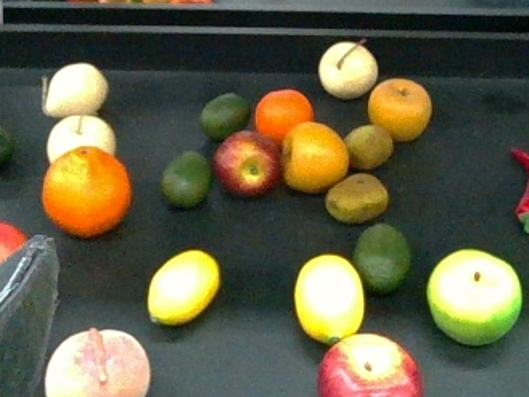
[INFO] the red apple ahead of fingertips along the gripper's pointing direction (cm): 24
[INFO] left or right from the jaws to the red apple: right
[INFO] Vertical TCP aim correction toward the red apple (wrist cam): down
